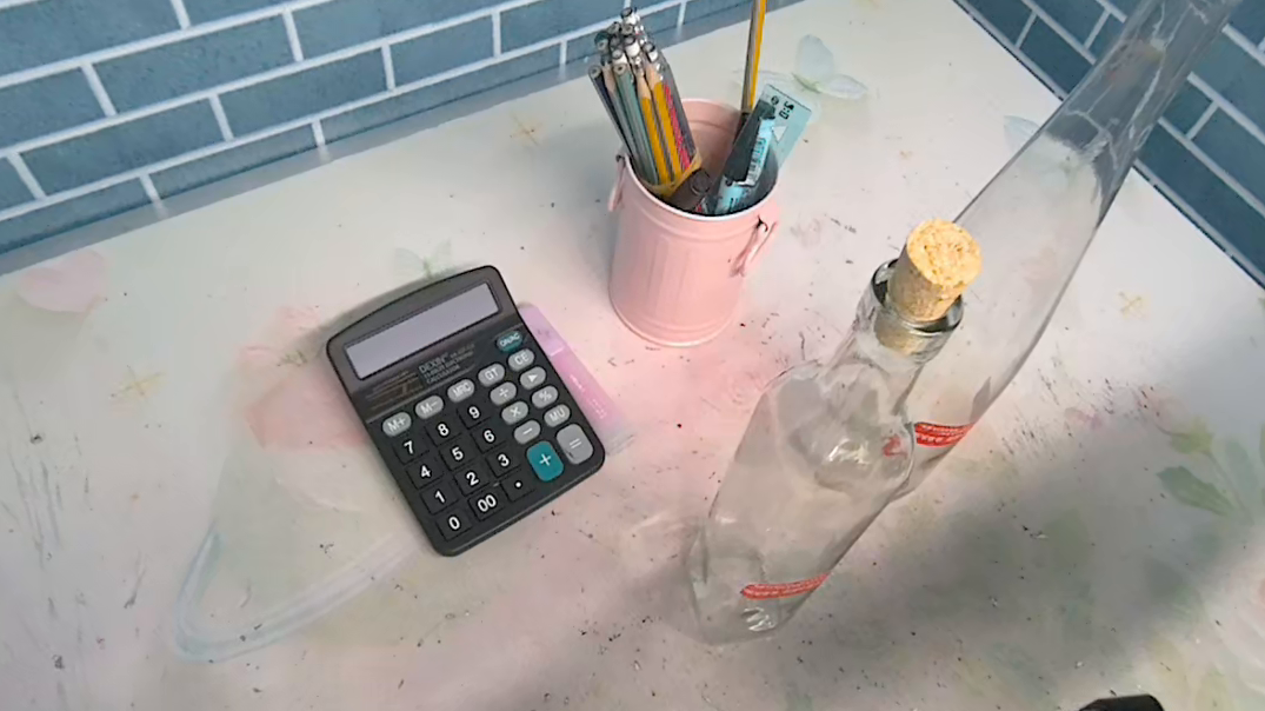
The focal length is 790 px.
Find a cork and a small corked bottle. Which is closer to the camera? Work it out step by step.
Cork: pixel (941, 259), depth ~ 23.2 cm
Small corked bottle: pixel (824, 460), depth ~ 29.9 cm
Depths: 23.2 < 29.9
Answer: cork
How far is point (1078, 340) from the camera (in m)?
0.598
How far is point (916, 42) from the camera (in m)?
0.724
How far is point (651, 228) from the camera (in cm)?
47.1
